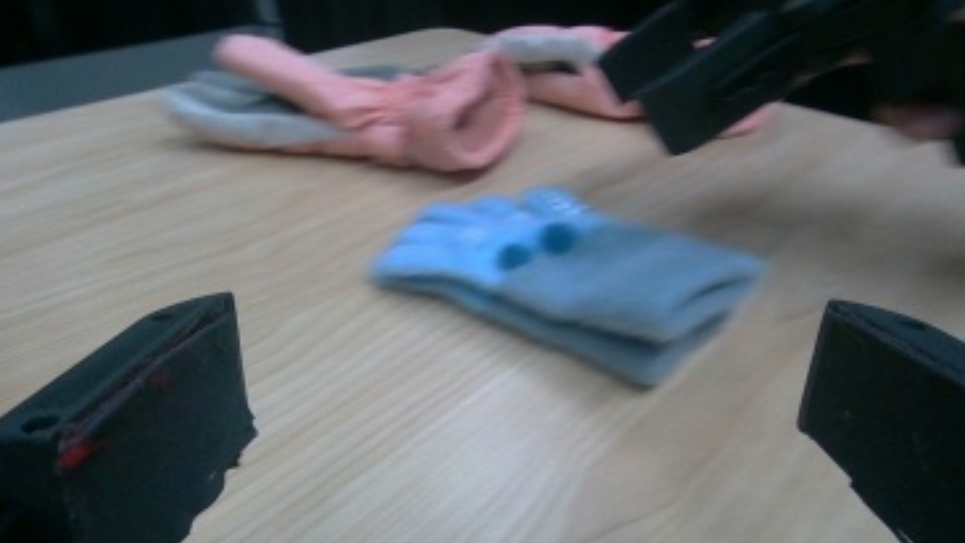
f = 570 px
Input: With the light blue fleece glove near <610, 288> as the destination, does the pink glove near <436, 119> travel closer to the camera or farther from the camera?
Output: closer
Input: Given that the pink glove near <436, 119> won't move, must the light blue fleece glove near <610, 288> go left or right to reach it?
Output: left
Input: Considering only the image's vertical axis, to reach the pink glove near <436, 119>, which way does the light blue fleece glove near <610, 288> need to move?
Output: up
